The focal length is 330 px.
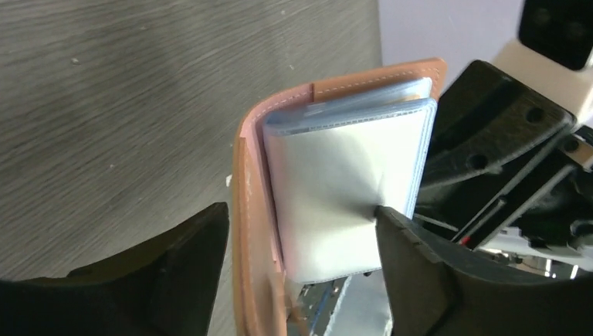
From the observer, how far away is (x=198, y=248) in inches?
4.16

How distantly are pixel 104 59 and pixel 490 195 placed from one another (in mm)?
208

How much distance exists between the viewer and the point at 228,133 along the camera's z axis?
0.259 meters

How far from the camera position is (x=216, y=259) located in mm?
127

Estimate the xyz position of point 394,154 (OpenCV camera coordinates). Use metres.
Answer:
(0.037, -0.005, 0.123)

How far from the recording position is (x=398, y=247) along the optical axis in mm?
107

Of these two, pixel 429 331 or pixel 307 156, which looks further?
pixel 307 156

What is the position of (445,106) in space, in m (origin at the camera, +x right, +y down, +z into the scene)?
(0.080, -0.033, 0.176)

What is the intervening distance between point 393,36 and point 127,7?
22.74 inches

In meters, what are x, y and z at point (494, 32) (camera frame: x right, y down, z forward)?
(0.356, -0.244, 0.582)

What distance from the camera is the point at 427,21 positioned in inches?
24.21

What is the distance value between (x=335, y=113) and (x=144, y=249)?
7.3 centimetres

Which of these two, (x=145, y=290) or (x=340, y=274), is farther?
(x=340, y=274)

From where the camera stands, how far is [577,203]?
0.231 meters

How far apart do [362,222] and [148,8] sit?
16.6 centimetres

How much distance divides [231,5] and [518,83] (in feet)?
0.654

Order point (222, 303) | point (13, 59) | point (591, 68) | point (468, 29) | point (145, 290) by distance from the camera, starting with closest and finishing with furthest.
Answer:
point (145, 290)
point (13, 59)
point (591, 68)
point (222, 303)
point (468, 29)

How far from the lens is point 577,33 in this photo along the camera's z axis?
153 mm

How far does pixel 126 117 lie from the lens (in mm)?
182

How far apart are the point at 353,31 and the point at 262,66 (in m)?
0.262

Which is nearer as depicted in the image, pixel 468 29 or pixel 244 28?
pixel 244 28

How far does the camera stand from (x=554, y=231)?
0.247 m

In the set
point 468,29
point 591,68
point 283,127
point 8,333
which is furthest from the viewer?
point 468,29
